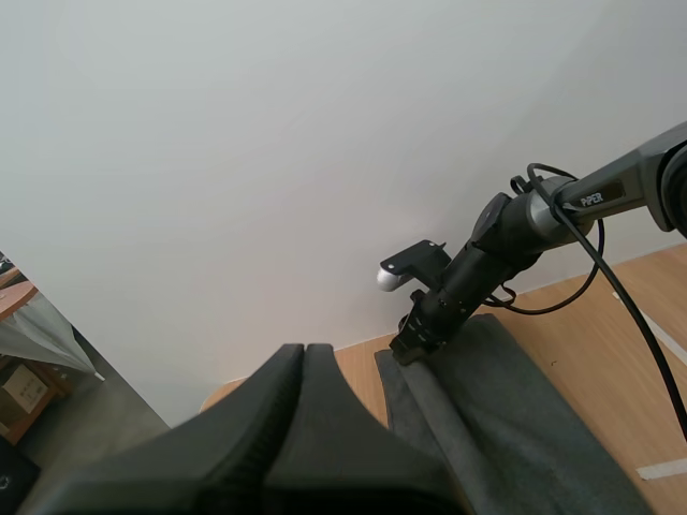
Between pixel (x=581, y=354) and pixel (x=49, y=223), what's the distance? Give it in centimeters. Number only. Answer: 71.7
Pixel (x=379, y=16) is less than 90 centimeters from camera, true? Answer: yep
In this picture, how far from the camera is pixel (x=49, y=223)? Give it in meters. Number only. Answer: 0.561
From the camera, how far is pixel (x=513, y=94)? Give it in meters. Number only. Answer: 0.503
